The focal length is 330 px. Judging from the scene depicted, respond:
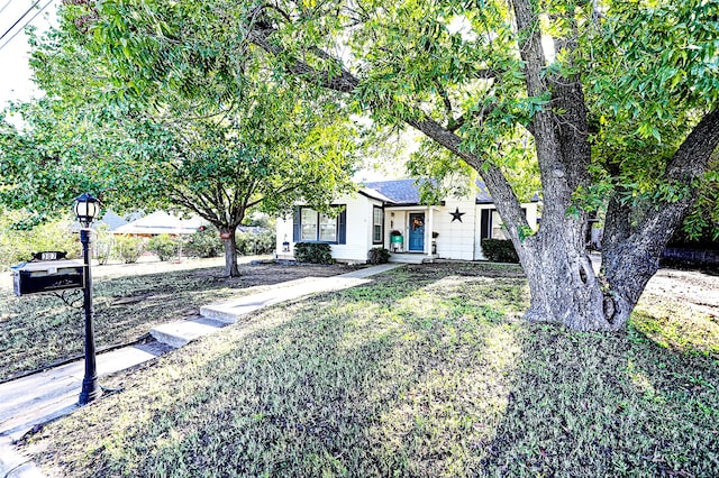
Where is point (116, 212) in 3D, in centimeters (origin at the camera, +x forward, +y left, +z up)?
(796, 591, 64)

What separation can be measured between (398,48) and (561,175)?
2691 millimetres

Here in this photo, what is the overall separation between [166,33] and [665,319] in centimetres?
788

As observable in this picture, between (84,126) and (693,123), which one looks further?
(84,126)

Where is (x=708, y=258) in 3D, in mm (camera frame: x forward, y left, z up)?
(12656, -13474, -759)

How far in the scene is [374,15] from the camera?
4660 millimetres

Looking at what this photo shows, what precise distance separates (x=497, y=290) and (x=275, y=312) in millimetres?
4818

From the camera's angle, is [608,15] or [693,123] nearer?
[608,15]

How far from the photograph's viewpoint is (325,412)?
278 centimetres

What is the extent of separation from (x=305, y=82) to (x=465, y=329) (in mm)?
4110

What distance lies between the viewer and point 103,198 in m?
7.28

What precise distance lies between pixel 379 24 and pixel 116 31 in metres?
2.91

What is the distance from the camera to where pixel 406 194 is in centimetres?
1620

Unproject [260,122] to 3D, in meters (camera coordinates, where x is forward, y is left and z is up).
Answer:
(5.30, 1.61, 1.88)

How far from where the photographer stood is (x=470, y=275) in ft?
32.9

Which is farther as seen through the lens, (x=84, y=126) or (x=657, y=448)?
(x=84, y=126)

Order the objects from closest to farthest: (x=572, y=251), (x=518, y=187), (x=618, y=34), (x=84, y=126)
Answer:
(x=618, y=34)
(x=572, y=251)
(x=84, y=126)
(x=518, y=187)

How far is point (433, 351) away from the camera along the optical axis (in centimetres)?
379

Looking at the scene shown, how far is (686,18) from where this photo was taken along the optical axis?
2328mm

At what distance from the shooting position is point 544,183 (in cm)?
458

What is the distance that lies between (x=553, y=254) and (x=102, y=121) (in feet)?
24.9

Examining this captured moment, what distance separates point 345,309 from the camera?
5723 mm

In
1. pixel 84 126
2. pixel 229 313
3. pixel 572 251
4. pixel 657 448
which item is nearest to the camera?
pixel 657 448
